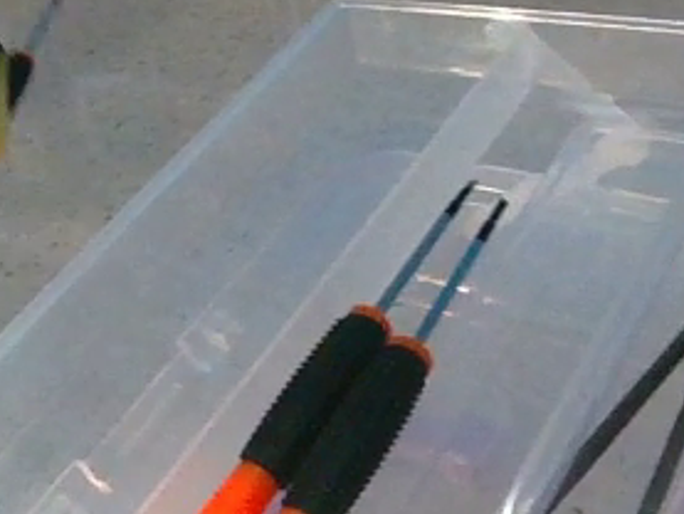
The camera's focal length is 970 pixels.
<question>Of the point at (48, 92) and the point at (467, 196), which one is farther from the camera?</question>
<answer>the point at (48, 92)</answer>
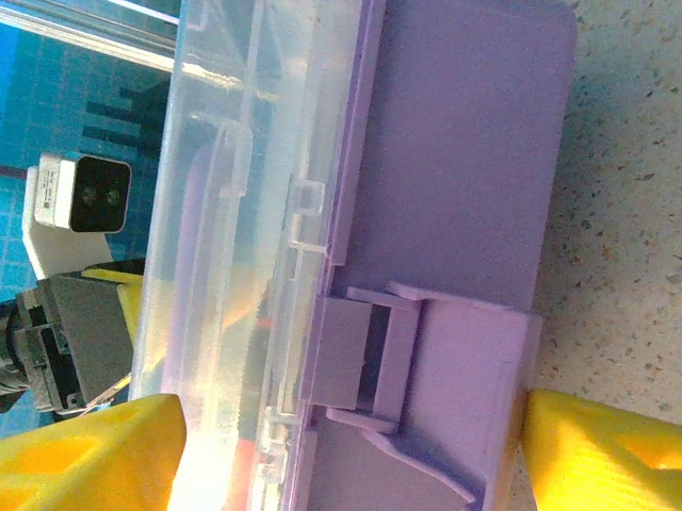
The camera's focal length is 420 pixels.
<question>Of the point at (146, 481) and the point at (330, 184), which one is farther from the camera?</question>
<answer>the point at (330, 184)</answer>
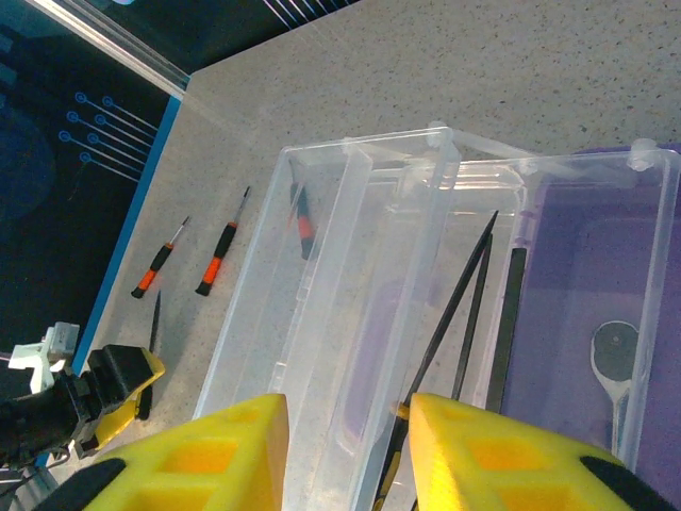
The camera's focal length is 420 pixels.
<question>Of the point at (551, 243) and the point at (145, 369), which one is farther from the camera?</question>
<answer>the point at (145, 369)</answer>
